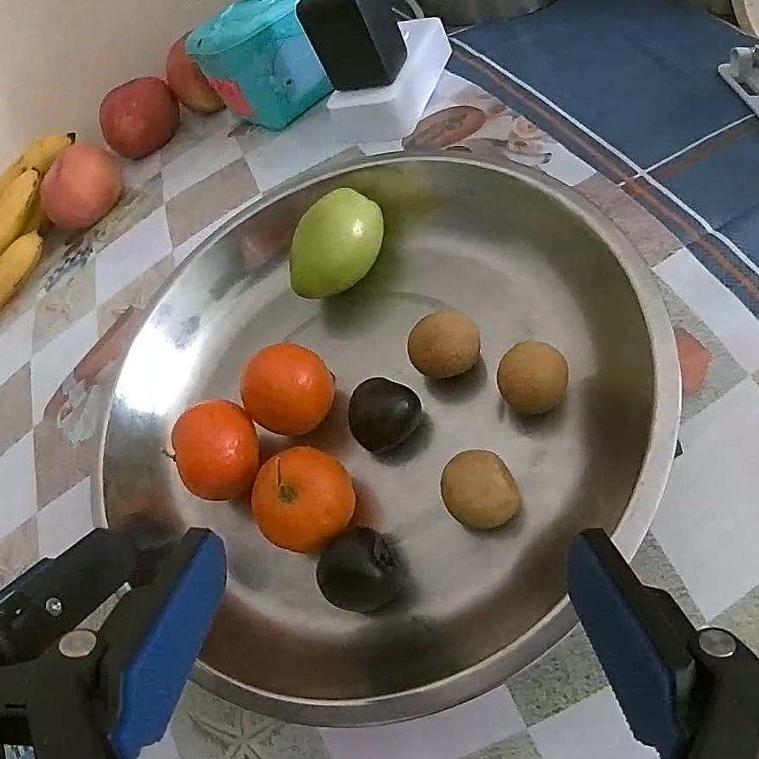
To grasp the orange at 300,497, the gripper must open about 37 mm.
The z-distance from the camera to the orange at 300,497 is 174 mm.
